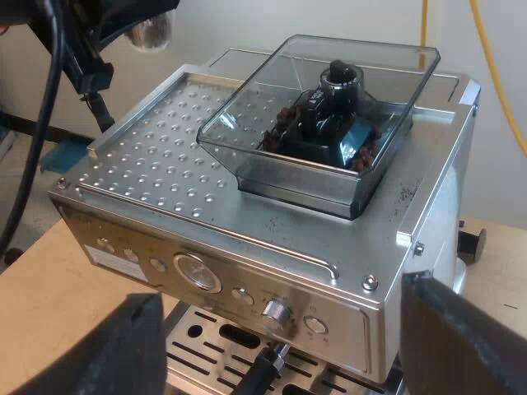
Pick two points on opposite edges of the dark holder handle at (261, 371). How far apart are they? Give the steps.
Actual size ~ 2.5 cm
Edges: (251, 364), (274, 380)
Apparent size = sqrt((274 - 251)**2 + (380 - 364)**2) = 28 px
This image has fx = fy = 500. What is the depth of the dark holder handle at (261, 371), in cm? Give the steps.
Depth = focal length * actual size / apparent size = 500 * 2.5 / 28 = 44.6 cm
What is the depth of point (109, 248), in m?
0.452
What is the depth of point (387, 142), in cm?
32.4
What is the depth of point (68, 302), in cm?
77.6
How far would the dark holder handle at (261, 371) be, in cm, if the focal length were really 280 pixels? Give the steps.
Depth = focal length * actual size / apparent size = 280 * 2.5 / 28 = 25.0 cm
